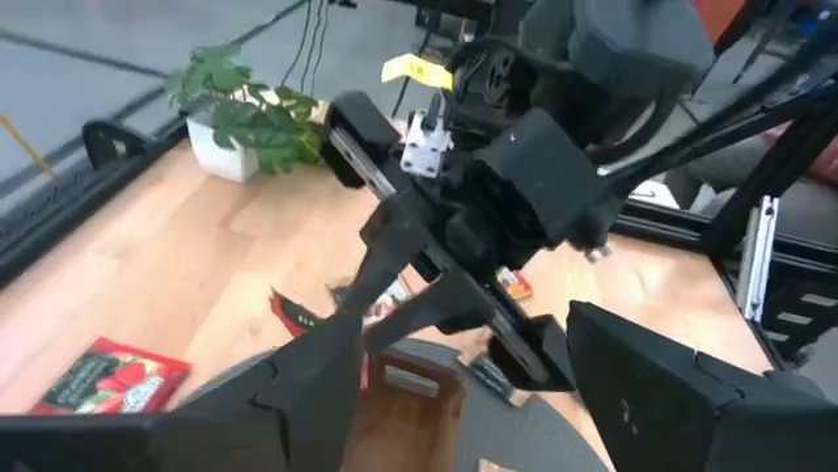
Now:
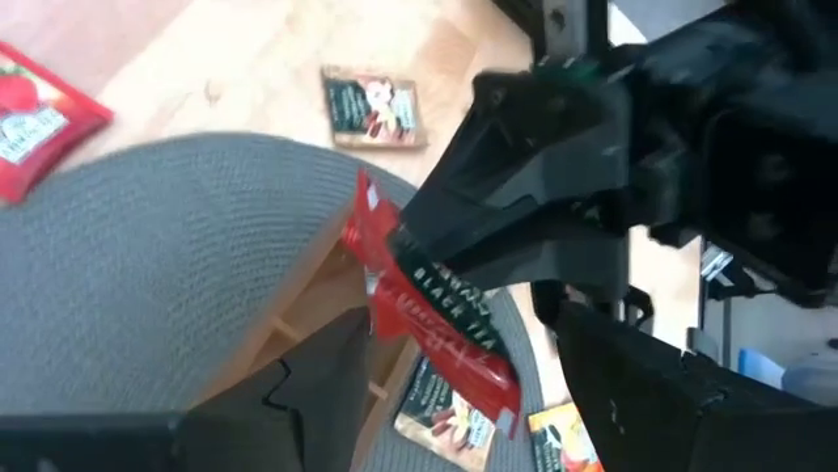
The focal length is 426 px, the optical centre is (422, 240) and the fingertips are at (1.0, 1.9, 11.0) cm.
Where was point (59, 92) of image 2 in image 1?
[158, 363]
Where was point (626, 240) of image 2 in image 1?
[479, 273]
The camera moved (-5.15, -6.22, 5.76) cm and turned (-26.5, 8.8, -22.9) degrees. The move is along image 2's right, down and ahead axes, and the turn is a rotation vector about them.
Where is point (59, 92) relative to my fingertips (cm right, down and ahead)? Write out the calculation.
Match in image 1: (158, 363)
Lens distortion: small
Without the rotation = (158, 363) rotated by (26.5, -8.8, 22.9) degrees = (56, 23)
Parallax in y = 23 - 92 = -69 px
Pixels from centre = 23 - 240 = -217 px
Depth = (focal length * move down - pixels from centre * move ahead) / parallax = (426 * (-6.22) - (-217) * 5.76) / (-69) = (-2649.72 - (-1249.92)) / (-69) = -1399.8 / (-69) = 20.3 cm
Right of the camera ~ -17.6 cm
Down from the camera ~ -7.2 cm
Offset = (right, down, depth) - fingertips = (-17.6, -7.2, 20.3) - (1.0, 1.9, 11.0) = (-18.6, -9.1, 9.3) cm
If I closed now, would that point be between the fingertips? no
